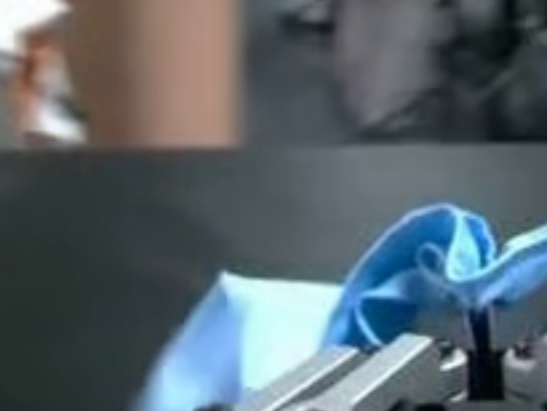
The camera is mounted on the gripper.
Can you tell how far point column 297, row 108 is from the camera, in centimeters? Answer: 304.2 centimeters
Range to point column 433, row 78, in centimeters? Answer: 257.4 centimeters
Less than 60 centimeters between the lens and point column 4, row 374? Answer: Yes
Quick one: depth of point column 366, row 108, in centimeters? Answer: 277.2 centimeters
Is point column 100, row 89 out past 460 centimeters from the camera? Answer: No
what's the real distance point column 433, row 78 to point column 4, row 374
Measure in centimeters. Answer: 229.6 centimeters
